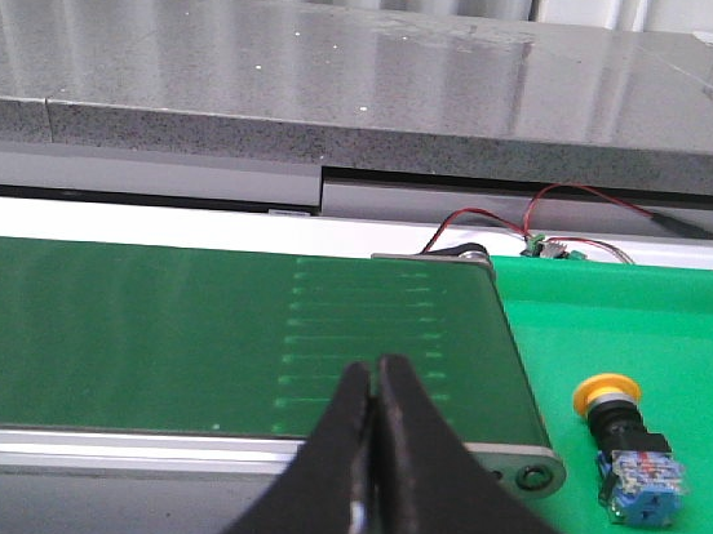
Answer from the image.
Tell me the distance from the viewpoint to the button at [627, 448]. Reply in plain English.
The camera is 0.331 metres from the button at [627, 448].
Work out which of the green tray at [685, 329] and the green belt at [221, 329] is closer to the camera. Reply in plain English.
The green belt is nearer.
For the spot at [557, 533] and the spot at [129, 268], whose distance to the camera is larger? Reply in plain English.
Looks like the spot at [129, 268].
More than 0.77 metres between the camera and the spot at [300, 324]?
no
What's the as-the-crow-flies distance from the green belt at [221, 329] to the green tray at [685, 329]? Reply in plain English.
Best guess: 0.346 metres.
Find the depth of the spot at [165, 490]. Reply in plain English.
Around 0.287 metres.
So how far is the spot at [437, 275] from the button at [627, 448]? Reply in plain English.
About 0.138 metres.
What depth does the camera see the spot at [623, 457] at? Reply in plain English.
Roughly 0.327 metres.
